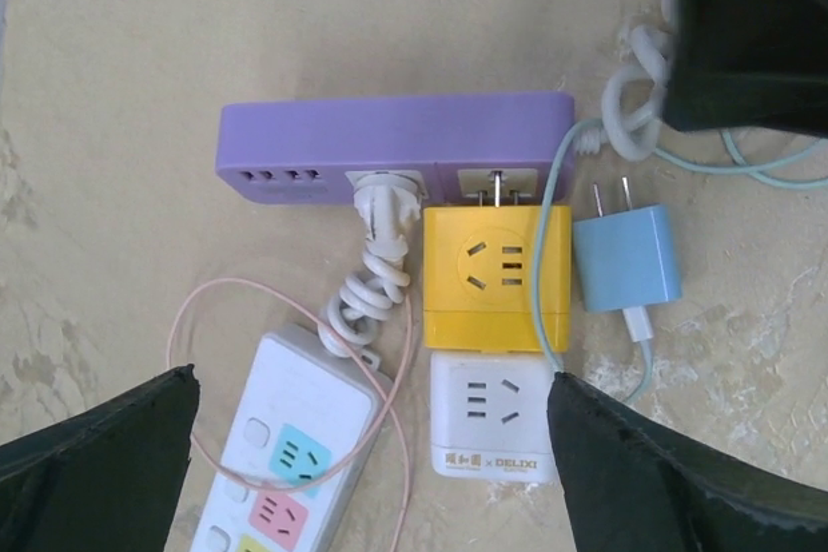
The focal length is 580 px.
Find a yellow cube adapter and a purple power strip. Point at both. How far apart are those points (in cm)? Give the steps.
Yellow cube adapter: pixel (476, 235), depth ≈ 23.2 cm
Purple power strip: pixel (298, 147), depth ≈ 24.6 cm
Gap across the image ≈ 8.4 cm
Depth gap = 24.6 - 23.2 = 1.4 cm
Straight-line distance = sqrt(gap across the image^2 + depth gap^2) = sqrt(8.4^2 + 1.4^2) = 8.5 cm
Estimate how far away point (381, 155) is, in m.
0.24
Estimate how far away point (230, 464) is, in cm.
34.6
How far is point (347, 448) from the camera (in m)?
0.31
